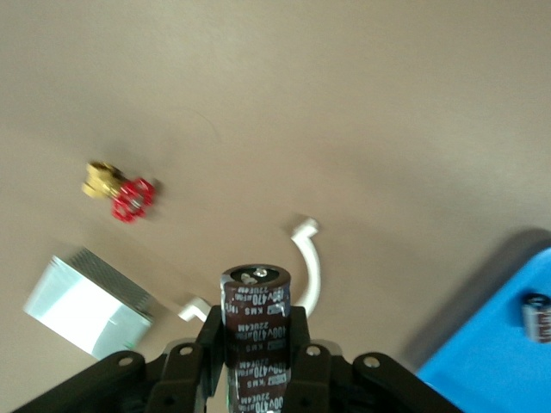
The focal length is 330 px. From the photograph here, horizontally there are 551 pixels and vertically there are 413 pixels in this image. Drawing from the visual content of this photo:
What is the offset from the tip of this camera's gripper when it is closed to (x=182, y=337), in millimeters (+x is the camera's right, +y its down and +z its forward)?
(-117, 107, 277)

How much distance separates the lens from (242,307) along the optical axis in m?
0.132

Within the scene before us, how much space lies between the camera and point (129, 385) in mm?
104

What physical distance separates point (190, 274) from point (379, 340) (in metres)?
0.248

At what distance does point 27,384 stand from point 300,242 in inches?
18.62

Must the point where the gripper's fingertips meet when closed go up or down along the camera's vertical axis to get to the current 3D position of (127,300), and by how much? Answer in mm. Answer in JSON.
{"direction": "down", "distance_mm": 45}

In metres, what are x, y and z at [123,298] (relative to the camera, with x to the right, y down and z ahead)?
(-0.183, 0.105, 0.393)

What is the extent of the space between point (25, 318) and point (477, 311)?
586 mm

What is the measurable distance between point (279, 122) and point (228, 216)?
11.9 centimetres

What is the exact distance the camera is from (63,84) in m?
0.352

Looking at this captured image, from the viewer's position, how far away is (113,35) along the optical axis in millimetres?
333

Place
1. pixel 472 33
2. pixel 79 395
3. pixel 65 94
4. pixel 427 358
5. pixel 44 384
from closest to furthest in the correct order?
pixel 79 395
pixel 472 33
pixel 65 94
pixel 427 358
pixel 44 384

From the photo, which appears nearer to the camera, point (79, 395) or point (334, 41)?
point (79, 395)

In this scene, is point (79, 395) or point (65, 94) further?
point (65, 94)

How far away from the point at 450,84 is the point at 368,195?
132mm

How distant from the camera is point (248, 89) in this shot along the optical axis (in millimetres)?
337

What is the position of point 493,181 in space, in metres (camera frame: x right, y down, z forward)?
(0.223, -0.030, 0.342)

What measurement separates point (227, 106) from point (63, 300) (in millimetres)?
299

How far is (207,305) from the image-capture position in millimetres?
414

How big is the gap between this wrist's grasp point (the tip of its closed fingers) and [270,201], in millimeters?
219

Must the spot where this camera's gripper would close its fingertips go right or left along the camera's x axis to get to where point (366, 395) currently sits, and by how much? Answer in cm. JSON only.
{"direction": "right", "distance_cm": 3.8}

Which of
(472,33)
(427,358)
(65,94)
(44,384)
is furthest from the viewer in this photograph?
(44,384)

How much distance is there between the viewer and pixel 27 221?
0.408 meters

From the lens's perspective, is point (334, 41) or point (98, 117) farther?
point (98, 117)

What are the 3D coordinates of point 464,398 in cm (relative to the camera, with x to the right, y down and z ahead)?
(24.0, 24.3, 42.6)

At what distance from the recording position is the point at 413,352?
41.5 cm

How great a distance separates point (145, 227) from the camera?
39.5 cm
